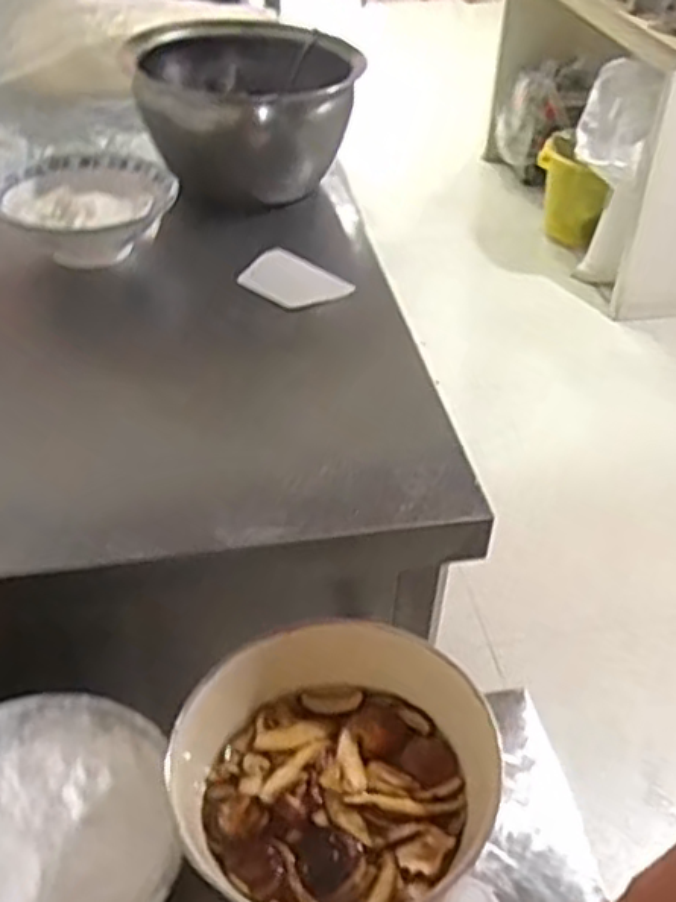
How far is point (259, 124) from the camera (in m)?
1.055
